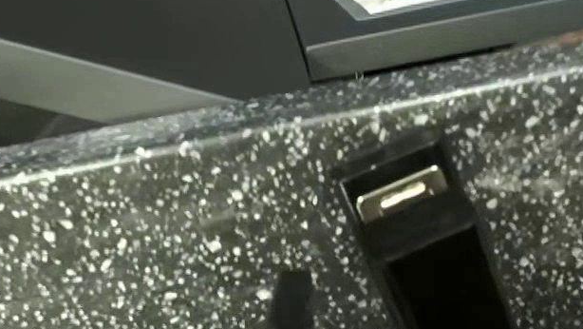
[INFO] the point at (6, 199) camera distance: 20.8 centimetres
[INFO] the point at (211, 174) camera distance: 20.6 centimetres
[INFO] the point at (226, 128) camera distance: 20.8 centimetres
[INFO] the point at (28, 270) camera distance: 21.5 centimetres
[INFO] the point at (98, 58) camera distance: 24.0 centimetres
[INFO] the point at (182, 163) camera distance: 20.5 centimetres
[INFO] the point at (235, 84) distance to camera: 25.5 centimetres
